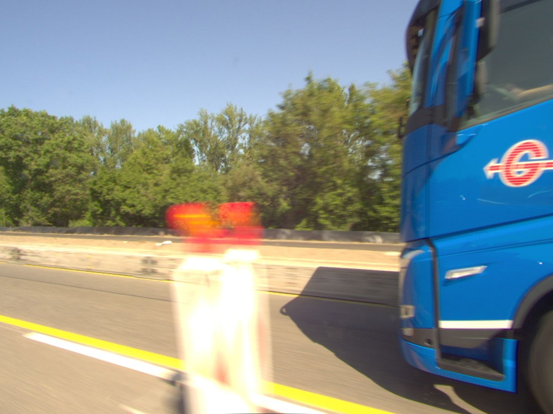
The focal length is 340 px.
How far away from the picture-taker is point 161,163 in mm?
28921

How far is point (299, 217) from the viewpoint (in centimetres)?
1900

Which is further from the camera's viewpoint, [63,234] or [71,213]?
[71,213]

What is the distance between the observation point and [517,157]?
228 centimetres

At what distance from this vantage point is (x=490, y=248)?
2609mm

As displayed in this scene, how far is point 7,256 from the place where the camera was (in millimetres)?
10924

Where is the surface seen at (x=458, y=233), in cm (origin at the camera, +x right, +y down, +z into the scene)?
(137, 19, 260)

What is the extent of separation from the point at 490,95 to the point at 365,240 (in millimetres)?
13124

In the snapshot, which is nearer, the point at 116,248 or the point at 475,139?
the point at 475,139

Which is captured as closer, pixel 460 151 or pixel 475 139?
pixel 475 139

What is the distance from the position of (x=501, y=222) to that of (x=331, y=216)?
574 inches

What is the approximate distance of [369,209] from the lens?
16189 mm

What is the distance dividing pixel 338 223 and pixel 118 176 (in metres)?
17.6

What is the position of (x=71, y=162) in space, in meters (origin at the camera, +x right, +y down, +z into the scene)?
(-17.90, -3.72, 29.04)

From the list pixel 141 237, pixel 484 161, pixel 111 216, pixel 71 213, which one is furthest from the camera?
pixel 71 213

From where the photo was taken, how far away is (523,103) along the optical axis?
7.35ft

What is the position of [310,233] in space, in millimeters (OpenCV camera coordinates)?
(1618, 1222, 16303)

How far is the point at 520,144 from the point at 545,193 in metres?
0.34

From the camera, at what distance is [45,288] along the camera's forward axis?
22.5ft

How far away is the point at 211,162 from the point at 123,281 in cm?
5215

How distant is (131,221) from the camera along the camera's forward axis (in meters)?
25.0

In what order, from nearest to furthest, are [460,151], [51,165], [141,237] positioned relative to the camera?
[460,151], [141,237], [51,165]

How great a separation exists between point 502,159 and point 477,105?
1.43ft
